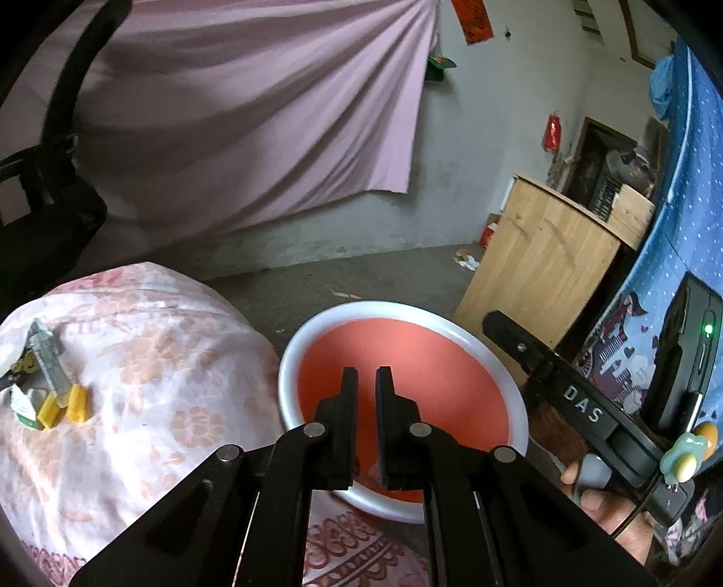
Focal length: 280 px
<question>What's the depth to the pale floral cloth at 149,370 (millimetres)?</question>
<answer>165 mm</answer>
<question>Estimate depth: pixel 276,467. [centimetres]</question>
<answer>6.1 cm</answer>
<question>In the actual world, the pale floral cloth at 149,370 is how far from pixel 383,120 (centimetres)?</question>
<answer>122.3 cm</answer>
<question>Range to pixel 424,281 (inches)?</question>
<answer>59.0 in</answer>
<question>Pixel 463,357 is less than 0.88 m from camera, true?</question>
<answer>yes</answer>
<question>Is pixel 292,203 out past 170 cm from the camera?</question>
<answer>no</answer>
